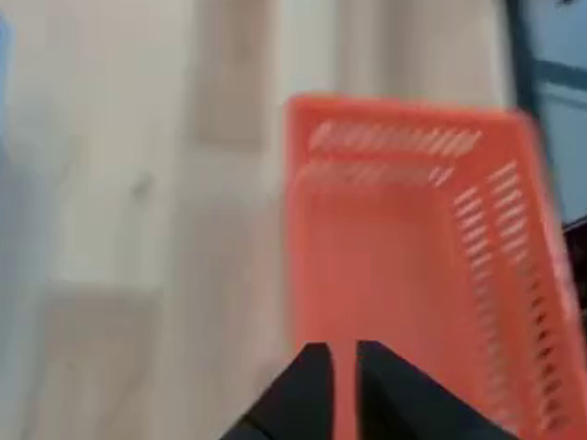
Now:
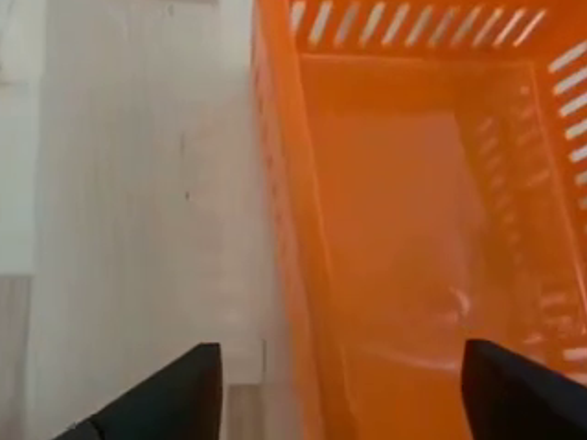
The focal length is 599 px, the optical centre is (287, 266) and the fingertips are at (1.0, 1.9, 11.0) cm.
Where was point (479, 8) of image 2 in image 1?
[412, 169]
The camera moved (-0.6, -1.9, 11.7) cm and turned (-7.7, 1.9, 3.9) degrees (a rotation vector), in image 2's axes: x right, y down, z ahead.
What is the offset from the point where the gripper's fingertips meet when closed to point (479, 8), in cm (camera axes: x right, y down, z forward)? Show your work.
Match in image 1: (412, 169)
Lens distortion: small
Without the rotation = (412, 169) rotated by (7.7, -1.9, -3.9) degrees = (385, 77)
Disparity in x = 385 - 479 = -94 px
Pixels from centre = 385 - 287 = 98 px
Depth = (focal length * move right - pixels from centre * move ahead) / disparity = (599 * (-0.6) - 98 * 11.7) / (-94) = (-359.4 - 1146.6) / (-94) = -1506 / (-94) = 16.0 cm
Right of the camera = (x - centre x) * depth / focal length = (479 - 287) * 16.0 / 599 = 5.1 cm
Down from the camera = (y - centre y) * depth / focal length = (8 - 266) * 16.0 / 599 = -6.9 cm
Offset = (right, down, depth) - fingertips = (5.1, -6.9, 16.0) - (1.0, 1.9, 11.0) = (4.1, -8.8, 5.0) cm
Between the fingers? no
